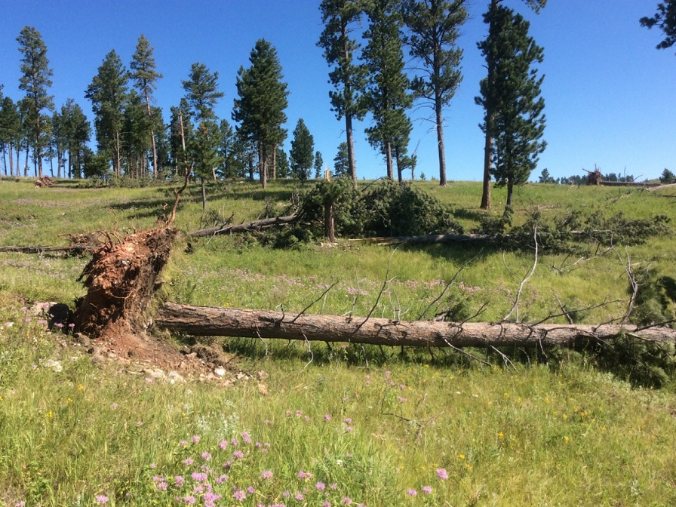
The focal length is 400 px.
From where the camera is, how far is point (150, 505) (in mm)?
2119

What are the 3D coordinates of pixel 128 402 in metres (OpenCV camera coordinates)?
(-1.81, 1.29, 3.46)

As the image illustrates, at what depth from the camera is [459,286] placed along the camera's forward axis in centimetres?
1172

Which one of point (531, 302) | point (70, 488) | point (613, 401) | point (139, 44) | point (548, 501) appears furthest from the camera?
point (139, 44)

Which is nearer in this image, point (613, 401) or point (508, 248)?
point (613, 401)

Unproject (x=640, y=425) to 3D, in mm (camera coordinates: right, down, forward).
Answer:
(3353, 1909, 4424)

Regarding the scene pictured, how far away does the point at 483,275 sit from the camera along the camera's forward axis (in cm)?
1249

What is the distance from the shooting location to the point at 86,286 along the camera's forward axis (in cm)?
518

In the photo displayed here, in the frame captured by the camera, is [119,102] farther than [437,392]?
Yes

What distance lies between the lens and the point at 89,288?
508cm

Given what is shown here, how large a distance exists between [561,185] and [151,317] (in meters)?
36.2

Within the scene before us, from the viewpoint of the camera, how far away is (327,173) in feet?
52.0

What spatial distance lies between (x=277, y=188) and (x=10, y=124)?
50710mm

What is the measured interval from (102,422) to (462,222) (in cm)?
1917

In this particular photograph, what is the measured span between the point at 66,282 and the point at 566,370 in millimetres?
8601

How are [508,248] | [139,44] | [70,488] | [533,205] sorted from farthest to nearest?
1. [139,44]
2. [533,205]
3. [508,248]
4. [70,488]

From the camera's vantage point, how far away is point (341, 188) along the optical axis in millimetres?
15180

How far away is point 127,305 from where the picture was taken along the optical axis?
5217 millimetres

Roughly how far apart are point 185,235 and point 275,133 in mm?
30173

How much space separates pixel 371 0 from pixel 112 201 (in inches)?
1004

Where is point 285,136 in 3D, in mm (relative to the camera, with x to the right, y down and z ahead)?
(-4954, -11072, 37680)

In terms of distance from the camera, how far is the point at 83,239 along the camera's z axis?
513 inches

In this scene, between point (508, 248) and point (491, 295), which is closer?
point (491, 295)
